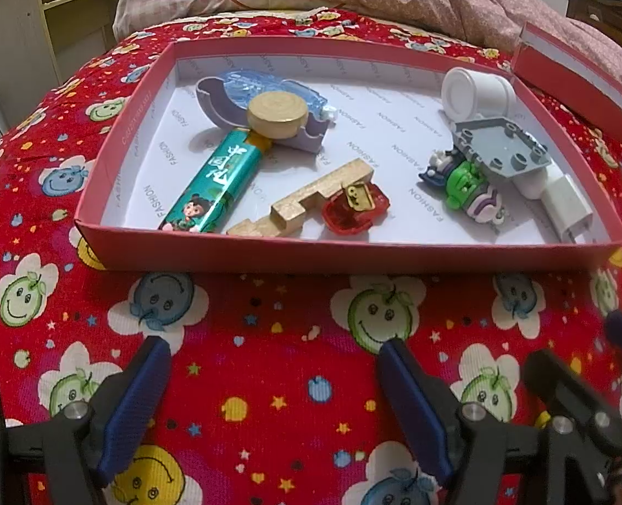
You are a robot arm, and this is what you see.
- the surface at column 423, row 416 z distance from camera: 7.8 centimetres
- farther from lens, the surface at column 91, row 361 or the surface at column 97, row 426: The surface at column 91, row 361
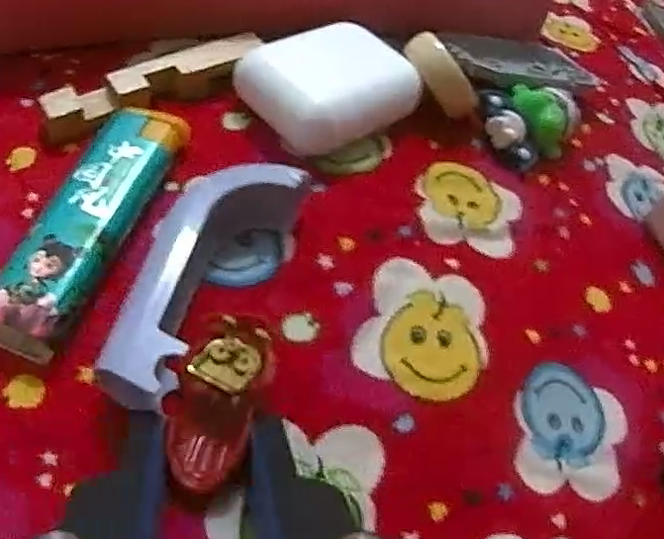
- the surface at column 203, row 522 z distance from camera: 11.4 centimetres
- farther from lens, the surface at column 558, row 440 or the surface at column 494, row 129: The surface at column 494, row 129
